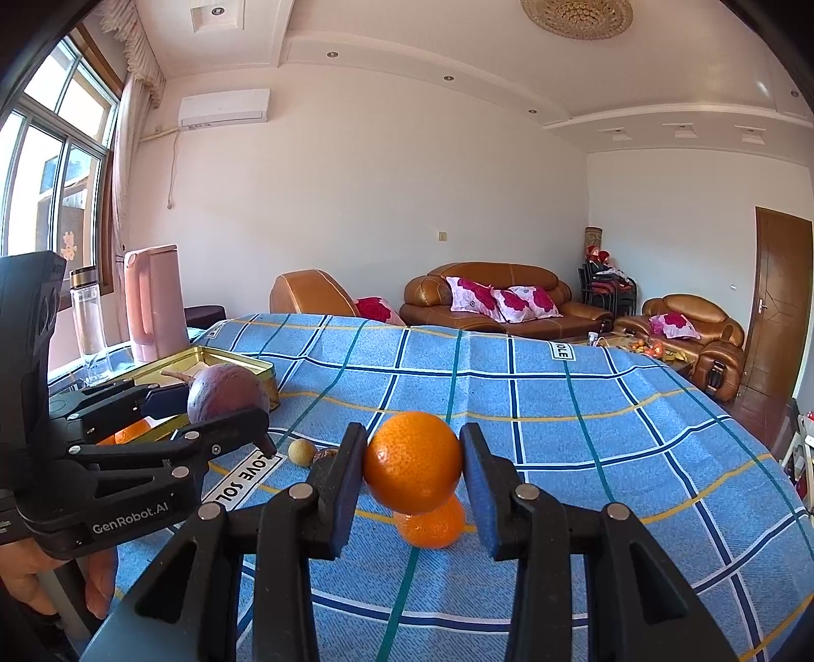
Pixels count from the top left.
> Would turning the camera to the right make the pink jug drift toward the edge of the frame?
Yes
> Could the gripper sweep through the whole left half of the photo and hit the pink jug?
Yes
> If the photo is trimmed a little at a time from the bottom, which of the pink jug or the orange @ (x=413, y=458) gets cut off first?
The orange
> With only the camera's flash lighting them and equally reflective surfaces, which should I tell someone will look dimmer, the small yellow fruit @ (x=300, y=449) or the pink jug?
The pink jug
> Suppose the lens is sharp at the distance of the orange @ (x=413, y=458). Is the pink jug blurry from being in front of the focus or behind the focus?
Behind the focus
